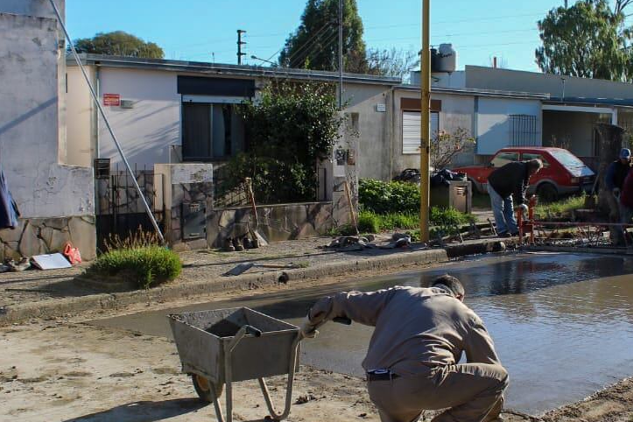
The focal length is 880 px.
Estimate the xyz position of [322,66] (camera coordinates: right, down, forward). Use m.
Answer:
(0.34, -7.51, 45.85)

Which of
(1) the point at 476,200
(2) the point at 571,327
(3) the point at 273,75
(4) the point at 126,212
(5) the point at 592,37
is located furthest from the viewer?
(5) the point at 592,37

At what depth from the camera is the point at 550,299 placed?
35.1 feet

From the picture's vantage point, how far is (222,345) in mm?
5538

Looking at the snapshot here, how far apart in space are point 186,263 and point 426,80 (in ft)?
17.8

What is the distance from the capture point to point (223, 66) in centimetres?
1967

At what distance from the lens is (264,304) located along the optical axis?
10714mm

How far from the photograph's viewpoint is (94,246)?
13.5 meters

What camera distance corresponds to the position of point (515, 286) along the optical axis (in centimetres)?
1174

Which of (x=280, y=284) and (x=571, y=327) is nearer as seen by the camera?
(x=571, y=327)

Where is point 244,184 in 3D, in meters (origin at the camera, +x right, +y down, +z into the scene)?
(-1.36, -0.50, 16.82)

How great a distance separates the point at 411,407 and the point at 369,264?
8600 millimetres

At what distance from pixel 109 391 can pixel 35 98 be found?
7056 mm

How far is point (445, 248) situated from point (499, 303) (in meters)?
4.58

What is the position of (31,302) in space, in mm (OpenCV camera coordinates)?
(-3214, 1035, 10098)

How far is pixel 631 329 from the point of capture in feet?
29.2

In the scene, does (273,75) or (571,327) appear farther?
(273,75)

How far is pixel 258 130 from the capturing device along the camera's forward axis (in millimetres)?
18749

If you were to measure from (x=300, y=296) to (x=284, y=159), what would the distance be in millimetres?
7146

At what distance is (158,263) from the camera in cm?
1105

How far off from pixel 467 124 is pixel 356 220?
11245 mm

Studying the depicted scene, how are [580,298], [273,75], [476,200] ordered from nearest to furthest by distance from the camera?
1. [580,298]
2. [273,75]
3. [476,200]

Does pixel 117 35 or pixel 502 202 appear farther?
pixel 117 35
